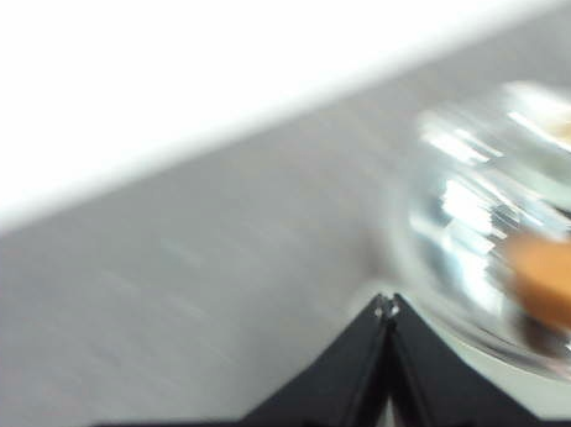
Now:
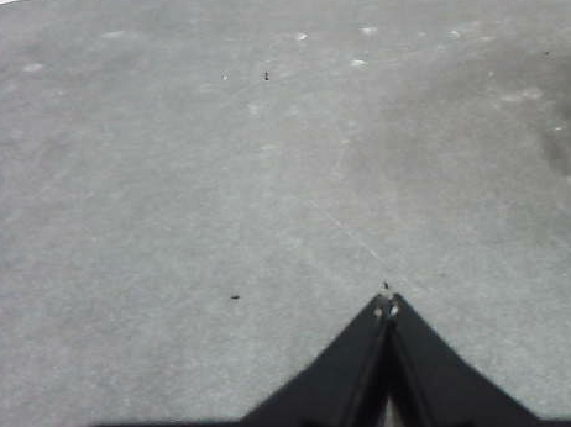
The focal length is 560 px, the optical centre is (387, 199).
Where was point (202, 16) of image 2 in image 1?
[1, 288]
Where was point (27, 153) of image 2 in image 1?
out of view
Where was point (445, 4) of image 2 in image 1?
[235, 197]
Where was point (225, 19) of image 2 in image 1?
[26, 283]
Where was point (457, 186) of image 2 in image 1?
out of view
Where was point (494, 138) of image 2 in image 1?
hidden
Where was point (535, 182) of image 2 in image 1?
hidden
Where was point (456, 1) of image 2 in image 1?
[244, 190]
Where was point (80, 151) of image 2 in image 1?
out of view
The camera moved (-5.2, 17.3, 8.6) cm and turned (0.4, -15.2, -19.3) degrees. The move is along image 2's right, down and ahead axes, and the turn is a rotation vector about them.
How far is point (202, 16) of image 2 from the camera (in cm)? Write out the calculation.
Match in image 1: (1, 288)
Lens distortion: small
Without the rotation = (1, 288) rotated by (-0.4, 15.2, 19.3) degrees = (181, 187)
Parallax in y = 187 − 16 = 171 px
Pixels from centre = 187 − 199 = -12 px
Depth = (focal length × move down − pixels from centre × move ahead) ÷ parallax = (560 × 17.3 − (-12) × 8.6) ÷ 171 = (9688 − (-103.2)) ÷ 171 = 9791.2 ÷ 171 = 57.3 cm
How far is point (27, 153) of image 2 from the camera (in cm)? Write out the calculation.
Match in image 1: out of view, so can't triangulate
Depth by eye ≈ 37.6 cm
